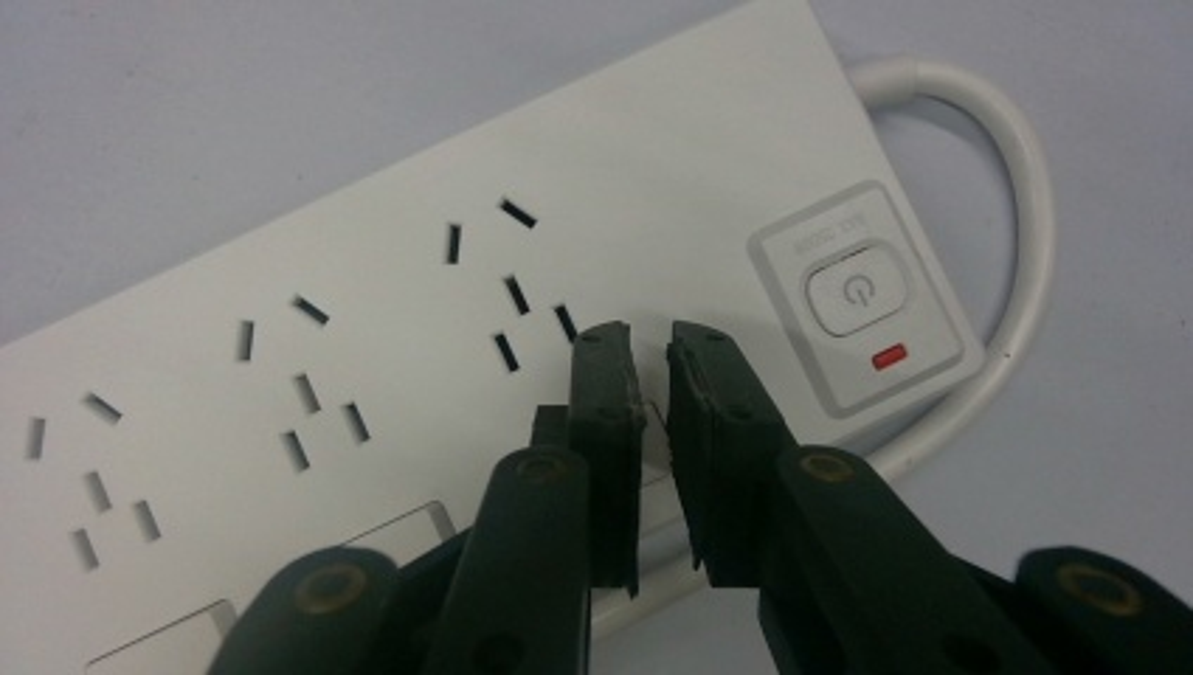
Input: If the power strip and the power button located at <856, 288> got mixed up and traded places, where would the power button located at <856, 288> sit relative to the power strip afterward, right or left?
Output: left
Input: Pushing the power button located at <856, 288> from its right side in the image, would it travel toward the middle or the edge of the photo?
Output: the middle
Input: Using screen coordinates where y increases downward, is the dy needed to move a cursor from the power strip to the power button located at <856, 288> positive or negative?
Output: negative
